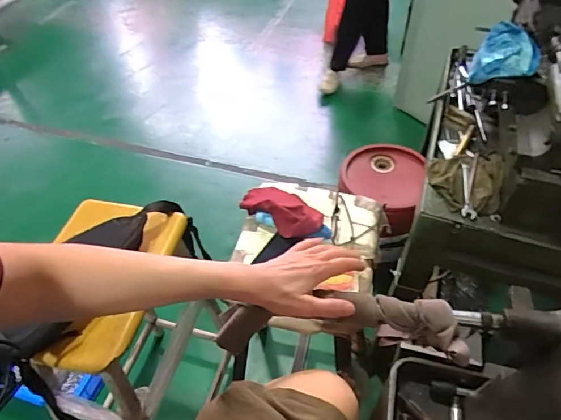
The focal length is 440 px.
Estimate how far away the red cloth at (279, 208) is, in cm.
83.0
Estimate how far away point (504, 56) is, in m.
0.830
